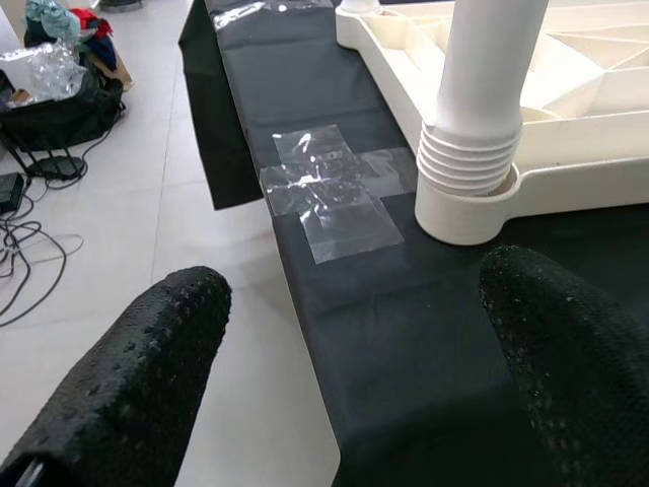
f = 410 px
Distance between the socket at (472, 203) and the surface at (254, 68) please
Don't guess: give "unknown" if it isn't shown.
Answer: 32.1 cm
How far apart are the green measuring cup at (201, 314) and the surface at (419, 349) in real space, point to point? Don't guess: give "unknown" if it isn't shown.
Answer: unknown
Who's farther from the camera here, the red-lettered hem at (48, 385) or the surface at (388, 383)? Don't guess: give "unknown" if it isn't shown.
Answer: unknown
